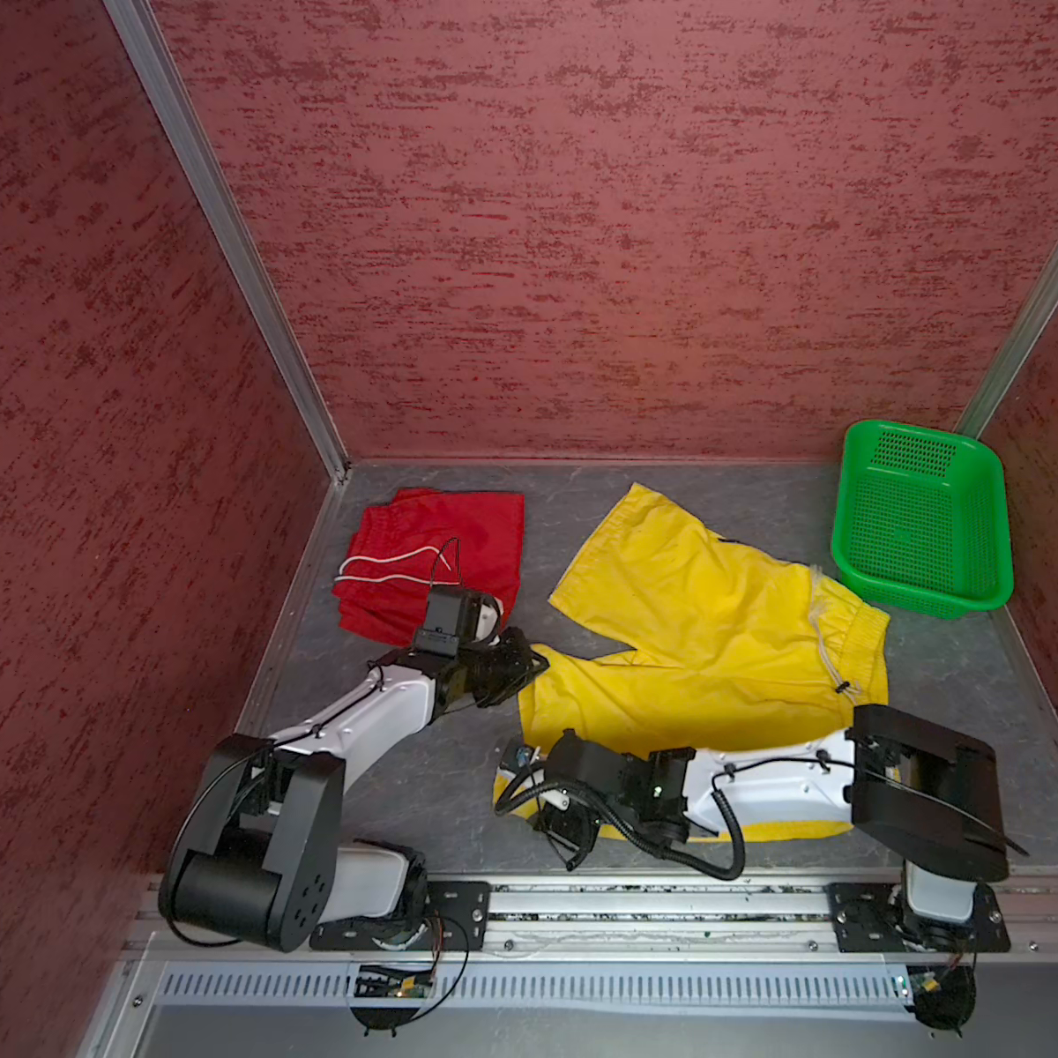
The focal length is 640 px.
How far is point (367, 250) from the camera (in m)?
0.94
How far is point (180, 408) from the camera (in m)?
0.82
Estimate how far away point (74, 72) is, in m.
0.66
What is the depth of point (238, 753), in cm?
45.3
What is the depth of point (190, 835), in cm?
43.4
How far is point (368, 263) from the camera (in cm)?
96.0
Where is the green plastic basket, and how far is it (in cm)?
(922, 525), 113.7 cm
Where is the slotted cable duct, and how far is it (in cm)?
(472, 987), 71.3 cm
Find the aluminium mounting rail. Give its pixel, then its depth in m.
(591, 924), 0.759 m
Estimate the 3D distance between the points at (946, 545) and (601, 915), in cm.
81.3
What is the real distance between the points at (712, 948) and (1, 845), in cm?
72.1
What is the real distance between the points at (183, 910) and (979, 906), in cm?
82.0
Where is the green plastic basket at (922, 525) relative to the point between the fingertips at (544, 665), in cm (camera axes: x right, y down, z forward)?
64.7, -19.8, 23.4
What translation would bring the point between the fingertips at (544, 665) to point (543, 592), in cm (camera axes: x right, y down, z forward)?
-1.6, -8.8, 12.8
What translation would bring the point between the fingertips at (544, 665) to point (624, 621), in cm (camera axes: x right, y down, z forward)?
11.5, -4.6, 11.0
